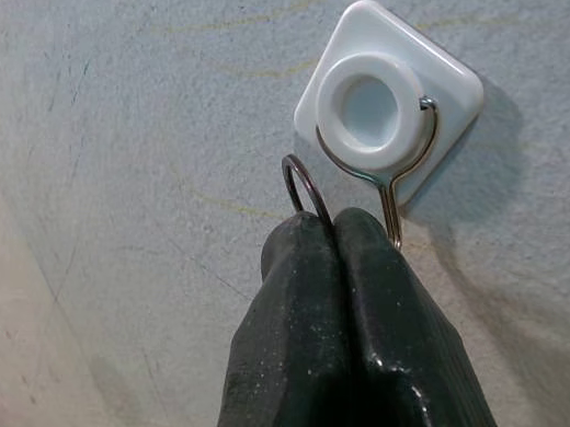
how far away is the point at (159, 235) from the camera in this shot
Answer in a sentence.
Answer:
Looking through the camera, the point at (159, 235) is about 20.6 cm away.
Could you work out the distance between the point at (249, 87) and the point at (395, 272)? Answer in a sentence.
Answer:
The segment joining the point at (249, 87) and the point at (395, 272) has a length of 9.2 cm.
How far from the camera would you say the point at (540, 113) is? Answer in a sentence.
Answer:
The point at (540, 113) lies at roughly 9.4 cm from the camera.
